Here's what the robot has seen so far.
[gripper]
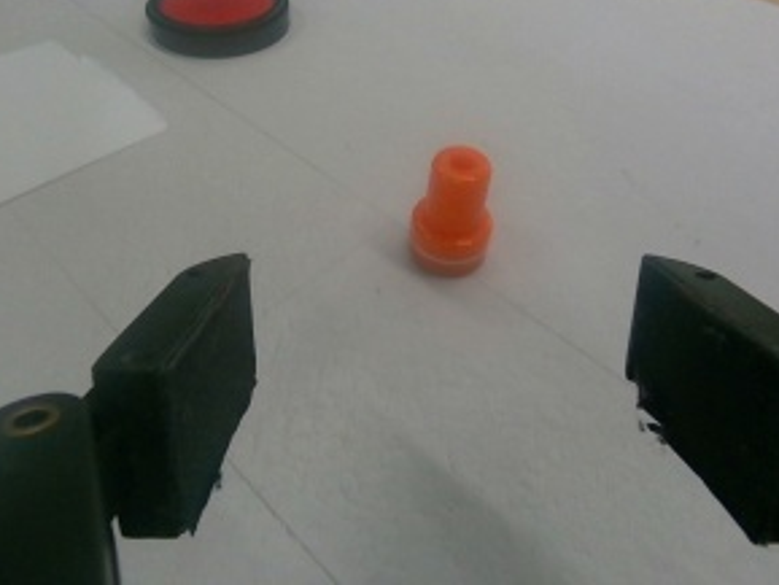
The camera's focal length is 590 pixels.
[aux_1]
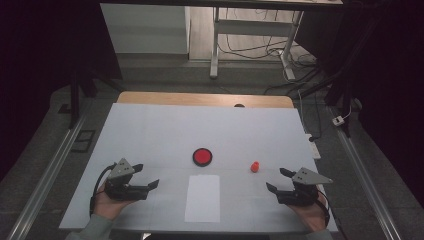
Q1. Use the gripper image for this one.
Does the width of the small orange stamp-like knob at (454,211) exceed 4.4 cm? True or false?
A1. false

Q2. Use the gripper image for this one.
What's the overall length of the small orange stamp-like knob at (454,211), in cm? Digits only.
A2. 4.0

